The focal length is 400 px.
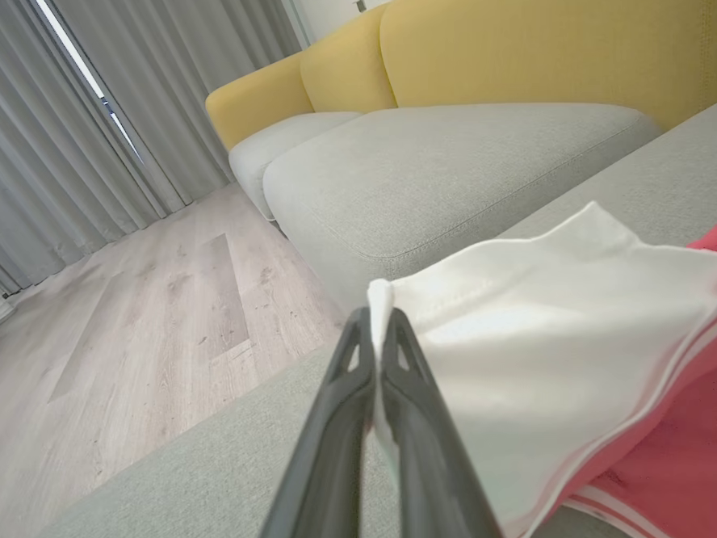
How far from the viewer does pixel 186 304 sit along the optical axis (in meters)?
1.57

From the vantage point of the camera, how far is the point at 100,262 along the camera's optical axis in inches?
110.08

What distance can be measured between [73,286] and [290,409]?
285.5 cm

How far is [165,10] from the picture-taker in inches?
114.09

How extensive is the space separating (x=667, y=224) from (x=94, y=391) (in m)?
1.52

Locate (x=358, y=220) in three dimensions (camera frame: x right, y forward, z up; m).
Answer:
(0.001, 0.639, 0.077)

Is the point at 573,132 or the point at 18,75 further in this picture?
the point at 18,75

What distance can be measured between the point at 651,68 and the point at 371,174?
0.50 meters

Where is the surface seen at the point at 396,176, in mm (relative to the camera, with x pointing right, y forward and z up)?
(67, 699, 162)

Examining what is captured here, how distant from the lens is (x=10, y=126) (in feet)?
9.22

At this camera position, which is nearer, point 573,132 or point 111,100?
point 573,132

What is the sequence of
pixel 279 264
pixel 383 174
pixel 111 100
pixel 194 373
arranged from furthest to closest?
1. pixel 111 100
2. pixel 279 264
3. pixel 194 373
4. pixel 383 174

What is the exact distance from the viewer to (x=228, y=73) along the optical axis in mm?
3154

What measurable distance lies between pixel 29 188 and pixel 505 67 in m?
3.45

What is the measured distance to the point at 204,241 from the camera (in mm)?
2217

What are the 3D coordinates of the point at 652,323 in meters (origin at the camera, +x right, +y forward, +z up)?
(0.091, 0.116, -0.017)

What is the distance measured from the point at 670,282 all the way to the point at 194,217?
9.935 feet

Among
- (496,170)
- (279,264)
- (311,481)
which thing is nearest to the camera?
(311,481)

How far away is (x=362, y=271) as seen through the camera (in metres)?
0.58

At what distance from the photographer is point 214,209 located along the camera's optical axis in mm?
2788

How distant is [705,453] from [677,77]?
2.310 ft

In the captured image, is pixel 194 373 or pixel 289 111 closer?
pixel 194 373

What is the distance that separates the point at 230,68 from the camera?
315.1 centimetres
